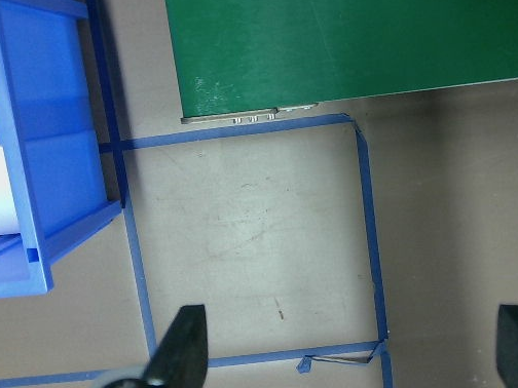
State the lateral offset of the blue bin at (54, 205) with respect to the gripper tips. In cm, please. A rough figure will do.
In the left-right direction, the blue bin at (54, 205) is displaced from the claw by 22 centimetres to the left.
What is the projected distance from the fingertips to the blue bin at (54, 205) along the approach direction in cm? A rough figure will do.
Depth-wise, along the approach, the blue bin at (54, 205) lies in front of the fingers by 22 centimetres.
